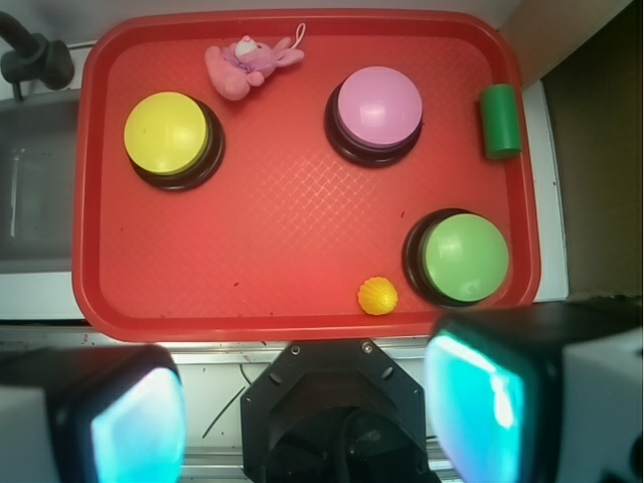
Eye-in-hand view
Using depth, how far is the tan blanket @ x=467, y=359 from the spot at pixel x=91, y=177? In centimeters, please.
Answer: not in view
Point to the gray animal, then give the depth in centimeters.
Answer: not in frame
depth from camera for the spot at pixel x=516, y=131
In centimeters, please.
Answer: 29.2cm
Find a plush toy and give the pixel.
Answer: x=245, y=64
